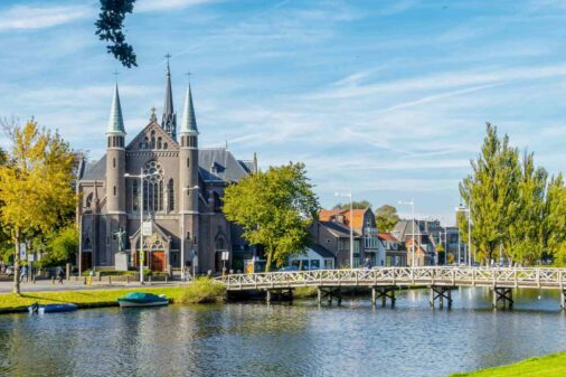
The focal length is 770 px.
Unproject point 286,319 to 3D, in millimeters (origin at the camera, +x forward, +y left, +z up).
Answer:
(52899, -277, -8968)

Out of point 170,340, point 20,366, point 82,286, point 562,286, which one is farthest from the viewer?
point 82,286

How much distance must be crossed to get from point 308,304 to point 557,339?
3027 centimetres

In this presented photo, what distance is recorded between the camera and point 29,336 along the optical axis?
4111 cm

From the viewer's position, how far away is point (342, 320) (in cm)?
5204

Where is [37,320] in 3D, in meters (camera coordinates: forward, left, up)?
(48.67, 15.39, -8.26)

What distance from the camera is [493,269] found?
61.8 m

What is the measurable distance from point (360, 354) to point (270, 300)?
35021 millimetres

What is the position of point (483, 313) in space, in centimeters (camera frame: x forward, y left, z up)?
(5651, -1480, -922)

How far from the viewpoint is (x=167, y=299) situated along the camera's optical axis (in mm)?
61928

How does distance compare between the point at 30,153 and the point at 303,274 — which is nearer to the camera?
the point at 30,153

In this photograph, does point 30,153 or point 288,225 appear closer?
point 30,153

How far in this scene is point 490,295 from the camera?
79086mm

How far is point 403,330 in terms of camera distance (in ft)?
148

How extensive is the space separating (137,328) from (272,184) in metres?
36.4

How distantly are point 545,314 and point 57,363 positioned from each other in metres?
35.6

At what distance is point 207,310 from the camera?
191 ft

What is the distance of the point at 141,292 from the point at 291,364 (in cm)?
3158

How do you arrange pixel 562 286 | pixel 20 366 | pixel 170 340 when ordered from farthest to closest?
pixel 562 286, pixel 170 340, pixel 20 366

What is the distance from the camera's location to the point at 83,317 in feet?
169

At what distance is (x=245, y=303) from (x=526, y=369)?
46.4 meters

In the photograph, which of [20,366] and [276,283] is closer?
[20,366]

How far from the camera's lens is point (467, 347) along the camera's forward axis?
37054mm
